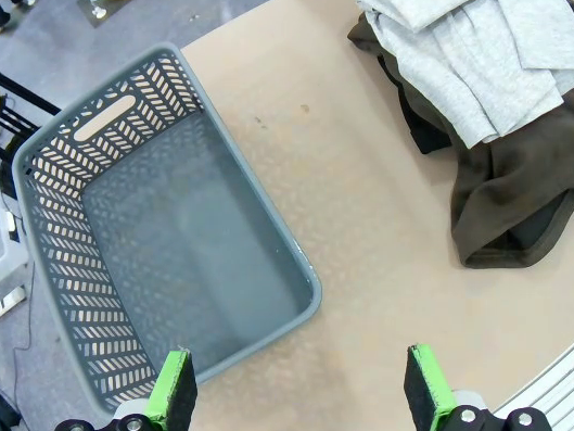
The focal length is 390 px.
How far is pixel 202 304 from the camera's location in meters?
0.416

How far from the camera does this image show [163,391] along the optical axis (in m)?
0.106

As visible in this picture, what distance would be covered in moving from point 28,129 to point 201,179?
3.273 ft

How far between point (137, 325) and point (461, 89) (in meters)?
0.417

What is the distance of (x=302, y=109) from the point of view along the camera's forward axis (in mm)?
458

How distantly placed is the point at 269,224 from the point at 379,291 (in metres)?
0.138

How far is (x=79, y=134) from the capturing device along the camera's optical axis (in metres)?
0.415

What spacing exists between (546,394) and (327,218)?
1.063ft

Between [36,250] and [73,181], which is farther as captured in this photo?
[73,181]

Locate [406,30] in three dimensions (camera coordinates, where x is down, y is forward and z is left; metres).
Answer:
(-0.180, 0.341, -0.115)

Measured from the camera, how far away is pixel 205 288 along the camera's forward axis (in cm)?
42.1

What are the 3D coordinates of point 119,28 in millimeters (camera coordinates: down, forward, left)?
(-961, 1726, 853)

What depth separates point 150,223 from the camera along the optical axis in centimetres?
44.8

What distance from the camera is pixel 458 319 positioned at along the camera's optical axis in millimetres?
374

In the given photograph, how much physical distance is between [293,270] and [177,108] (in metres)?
0.239

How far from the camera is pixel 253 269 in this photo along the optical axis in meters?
0.418

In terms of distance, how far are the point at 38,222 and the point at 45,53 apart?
2.055 m

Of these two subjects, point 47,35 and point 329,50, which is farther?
point 47,35

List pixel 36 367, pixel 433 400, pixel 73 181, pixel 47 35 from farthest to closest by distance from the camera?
pixel 47 35 > pixel 36 367 > pixel 73 181 > pixel 433 400

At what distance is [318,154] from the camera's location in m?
0.441

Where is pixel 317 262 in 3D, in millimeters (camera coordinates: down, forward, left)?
(49, 412, -32)

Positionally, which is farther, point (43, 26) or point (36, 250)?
point (43, 26)

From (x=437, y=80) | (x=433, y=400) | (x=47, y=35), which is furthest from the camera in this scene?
(x=47, y=35)
